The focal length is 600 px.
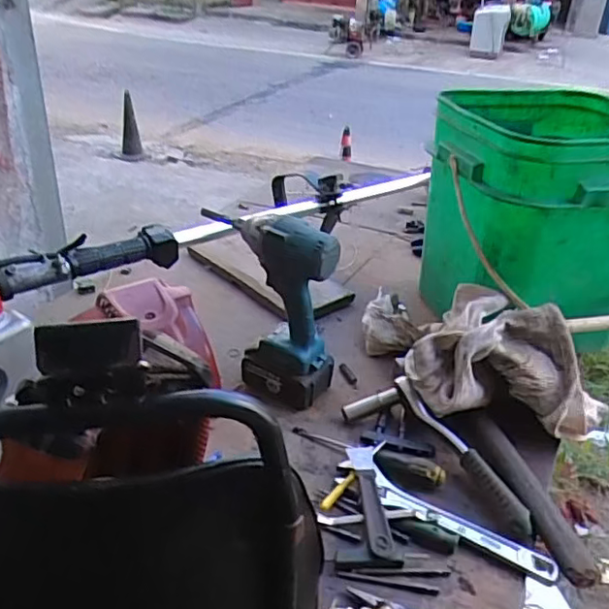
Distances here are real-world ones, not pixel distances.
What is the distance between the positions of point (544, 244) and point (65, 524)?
68.8 cm

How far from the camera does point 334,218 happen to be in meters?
1.172

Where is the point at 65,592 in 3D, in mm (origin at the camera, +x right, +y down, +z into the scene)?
(-145, 175, 364)

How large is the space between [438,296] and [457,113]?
0.283m

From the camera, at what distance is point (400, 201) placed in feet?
4.662

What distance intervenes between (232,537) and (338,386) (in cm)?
48.7

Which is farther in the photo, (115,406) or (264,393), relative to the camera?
(264,393)

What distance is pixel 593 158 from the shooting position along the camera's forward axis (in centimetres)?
74.2

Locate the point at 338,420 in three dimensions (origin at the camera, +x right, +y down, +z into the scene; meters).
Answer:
(0.045, 0.151, 0.783)

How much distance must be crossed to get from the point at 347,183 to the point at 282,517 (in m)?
1.360

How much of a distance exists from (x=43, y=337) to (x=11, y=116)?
1276 mm

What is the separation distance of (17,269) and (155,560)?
586mm

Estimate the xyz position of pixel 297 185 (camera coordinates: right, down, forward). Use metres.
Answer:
(-0.018, -0.286, 1.450)

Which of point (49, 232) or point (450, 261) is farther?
point (49, 232)

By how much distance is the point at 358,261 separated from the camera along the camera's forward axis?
1.182 metres

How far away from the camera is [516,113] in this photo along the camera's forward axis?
1.005m

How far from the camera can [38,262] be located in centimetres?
84.3

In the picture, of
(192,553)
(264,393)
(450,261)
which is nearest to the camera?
(192,553)

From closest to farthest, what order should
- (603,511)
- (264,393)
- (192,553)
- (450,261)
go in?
(192,553)
(264,393)
(450,261)
(603,511)

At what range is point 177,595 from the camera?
38.7 centimetres

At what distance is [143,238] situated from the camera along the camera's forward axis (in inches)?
36.40

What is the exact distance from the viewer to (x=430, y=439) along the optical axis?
74.5cm

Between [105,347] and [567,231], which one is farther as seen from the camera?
[567,231]
